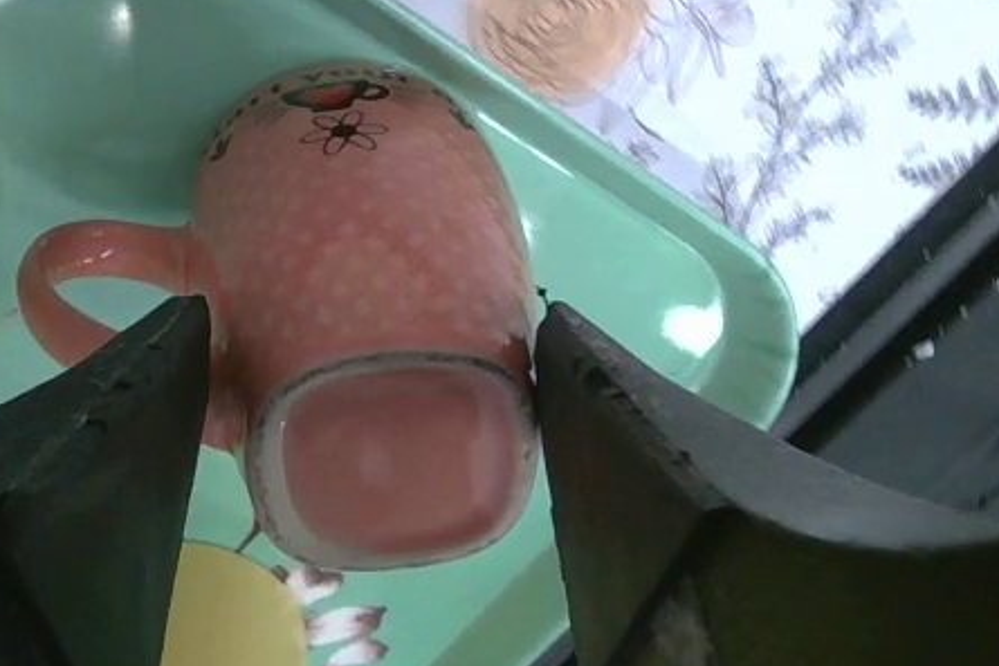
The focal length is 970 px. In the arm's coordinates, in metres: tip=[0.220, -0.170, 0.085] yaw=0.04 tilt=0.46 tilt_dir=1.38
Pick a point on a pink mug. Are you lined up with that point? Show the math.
Pink mug: at (369, 214)
Going straight down, the gripper lands at: (367, 319)
Error right in the image: about 0.001 m
Error up in the image: about 0.016 m
Image right, in the arm's axes = (cos(yaw), sin(yaw)) = (cos(0.04), sin(0.04)) = (0.999, 0.040)
Image up, in the arm's axes = (-sin(yaw), cos(yaw)) = (-0.040, 0.999)
Move = error right * image right + error up * image up = 0.001 * (0.999, 0.040) + 0.016 * (-0.040, 0.999) = (0.000, 0.016) m
New position = tip + move = (0.220, -0.170) + (0.000, 0.016) = (0.220, -0.154) m
Distance to move = sqrt(0.000^2 + 0.016^2) = 0.016 m
Lined up (within 0.02 m)? 0.016 < 0.02, so yes
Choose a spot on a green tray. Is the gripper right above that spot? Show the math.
Green tray: at (147, 79)
Going straight down, the gripper lands at: (367, 319)
Error right in the image: about -0.039 m
Error up in the image: about 0.018 m
Image right, in the arm's axes = (cos(yaw), sin(yaw)) = (cos(0.04), sin(0.04)) = (0.999, 0.040)
Image up, in the arm's axes = (-sin(yaw), cos(yaw)) = (-0.040, 0.999)
Move = error right * image right + error up * image up = -0.039 * (0.999, 0.040) + 0.018 * (-0.040, 0.999) = (-0.040, 0.016) m
New position = tip + move = (0.220, -0.170) + (-0.040, 0.016) = (0.180, -0.154) m
Distance to move = sqrt((-0.040)^2 + 0.016^2) = 0.043 m
Lined up (within 0.02 m)? 0.043 >= 0.02, so no
